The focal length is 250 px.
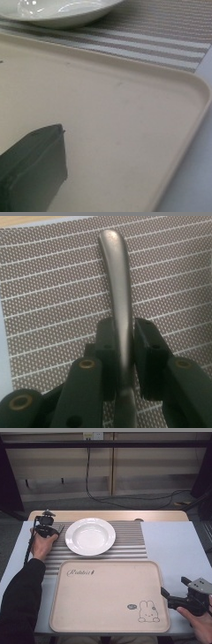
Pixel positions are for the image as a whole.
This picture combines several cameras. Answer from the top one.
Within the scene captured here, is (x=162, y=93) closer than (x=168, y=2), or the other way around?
(x=162, y=93)

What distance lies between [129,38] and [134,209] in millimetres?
227

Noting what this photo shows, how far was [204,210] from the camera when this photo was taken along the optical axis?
0.14m

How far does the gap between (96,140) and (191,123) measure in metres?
0.08

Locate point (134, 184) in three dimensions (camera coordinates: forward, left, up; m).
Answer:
(0.161, -0.019, -0.051)

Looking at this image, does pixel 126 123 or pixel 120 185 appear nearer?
pixel 120 185

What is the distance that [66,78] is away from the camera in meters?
0.27

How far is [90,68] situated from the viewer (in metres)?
0.28

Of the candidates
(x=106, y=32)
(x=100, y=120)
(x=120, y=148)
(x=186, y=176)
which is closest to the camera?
(x=186, y=176)

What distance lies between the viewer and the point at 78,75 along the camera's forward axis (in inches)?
10.74

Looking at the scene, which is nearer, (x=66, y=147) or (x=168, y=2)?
(x=66, y=147)

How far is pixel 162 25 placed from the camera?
0.34 m

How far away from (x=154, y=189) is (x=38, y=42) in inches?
9.49

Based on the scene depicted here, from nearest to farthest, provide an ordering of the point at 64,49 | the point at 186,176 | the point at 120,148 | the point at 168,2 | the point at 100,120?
1. the point at 186,176
2. the point at 120,148
3. the point at 100,120
4. the point at 64,49
5. the point at 168,2

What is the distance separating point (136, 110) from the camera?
0.21m

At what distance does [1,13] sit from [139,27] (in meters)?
0.18

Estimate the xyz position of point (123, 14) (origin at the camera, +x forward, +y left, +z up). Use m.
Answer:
(0.387, -0.027, 0.137)

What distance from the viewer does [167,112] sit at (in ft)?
0.68

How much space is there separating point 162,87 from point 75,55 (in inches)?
4.55

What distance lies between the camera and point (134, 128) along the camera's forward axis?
0.20 metres

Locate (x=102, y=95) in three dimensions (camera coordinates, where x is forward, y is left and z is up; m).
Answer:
(0.239, 0.001, 0.010)

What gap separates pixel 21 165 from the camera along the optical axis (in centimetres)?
7.0

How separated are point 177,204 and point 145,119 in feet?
0.25
